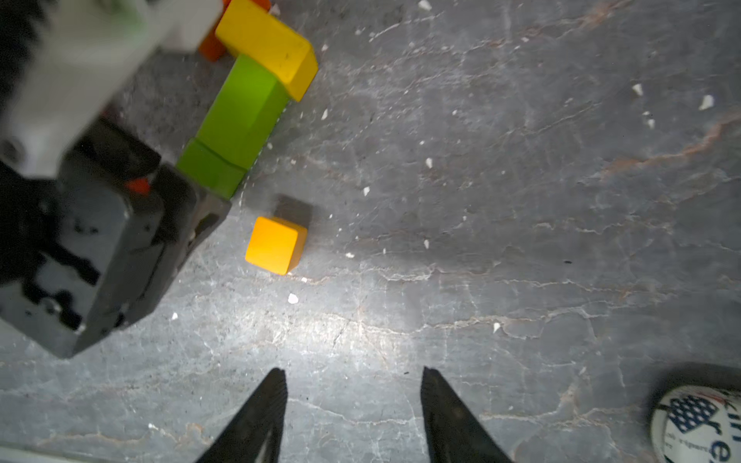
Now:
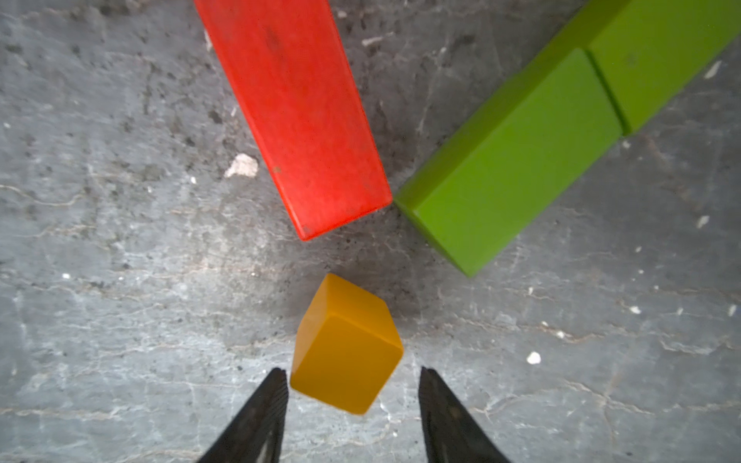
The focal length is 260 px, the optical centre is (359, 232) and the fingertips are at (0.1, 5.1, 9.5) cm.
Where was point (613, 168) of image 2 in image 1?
[291, 175]
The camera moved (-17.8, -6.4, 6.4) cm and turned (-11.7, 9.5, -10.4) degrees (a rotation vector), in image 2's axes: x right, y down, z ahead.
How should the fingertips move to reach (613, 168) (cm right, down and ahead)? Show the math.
Same point in image 1: (291, 175)
Lens distortion: small
Without the rotation = (291, 175) rotated by (11.7, -9.5, 10.4) degrees = (254, 93)
Parallax in x = 254 - 613 = -359 px
Pixels from centre = 254 - 359 = -105 px
Depth = (focal length · move right - pixels from centre · move ahead) / parallax = (260 · (-17.8) - (-105) · 6.4) / (-359) = (-4628 - (-672)) / (-359) = -3956 / (-359) = 11.0 cm
Right of the camera ≈ 10.8 cm
Down from the camera ≈ -2.5 cm
From the fingertips = (right, down, depth) - fingertips = (10.8, -2.5, 11.0) - (0.1, 5.1, 9.5) = (10.7, -7.6, 1.5) cm
Between the fingers? no
